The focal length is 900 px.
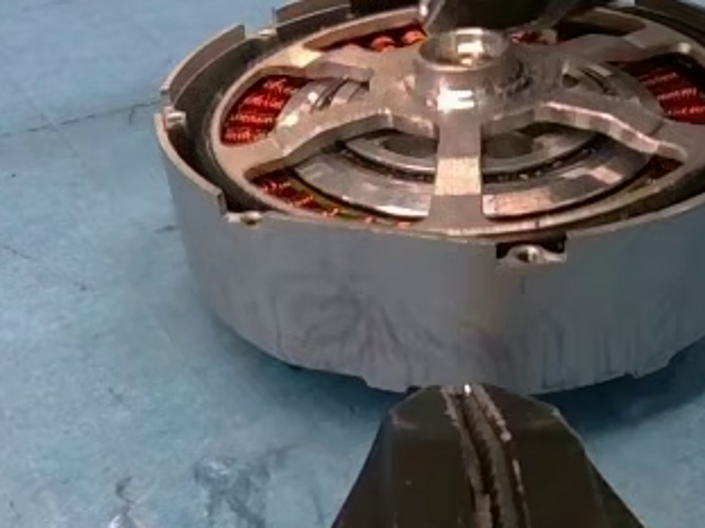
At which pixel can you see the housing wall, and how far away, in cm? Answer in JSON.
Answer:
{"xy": [477, 297], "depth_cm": 10.8}

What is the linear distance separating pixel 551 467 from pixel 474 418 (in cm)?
1.6

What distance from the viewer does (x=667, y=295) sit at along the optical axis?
11.4cm

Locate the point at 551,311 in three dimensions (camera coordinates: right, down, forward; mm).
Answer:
(25, 6, 110)

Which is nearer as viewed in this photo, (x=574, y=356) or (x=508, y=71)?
(x=574, y=356)

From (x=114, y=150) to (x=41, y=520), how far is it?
0.106 m

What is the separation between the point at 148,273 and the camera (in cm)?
16.6

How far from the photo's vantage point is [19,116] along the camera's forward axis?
0.224 metres

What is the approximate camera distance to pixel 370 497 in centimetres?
8.1

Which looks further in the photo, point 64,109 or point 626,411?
point 64,109

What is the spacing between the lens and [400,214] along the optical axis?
0.412 ft

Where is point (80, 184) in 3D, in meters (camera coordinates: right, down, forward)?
(-0.057, -0.016, 0.194)

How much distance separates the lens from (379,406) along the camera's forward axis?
133 mm

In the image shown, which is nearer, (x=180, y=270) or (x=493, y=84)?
(x=493, y=84)

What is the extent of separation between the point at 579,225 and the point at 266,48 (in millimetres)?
74

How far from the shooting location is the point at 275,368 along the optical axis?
0.464ft

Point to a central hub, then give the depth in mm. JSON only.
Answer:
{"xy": [468, 57], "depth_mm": 144}

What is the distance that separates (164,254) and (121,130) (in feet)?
0.183

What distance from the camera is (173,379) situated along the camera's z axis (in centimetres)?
14.1
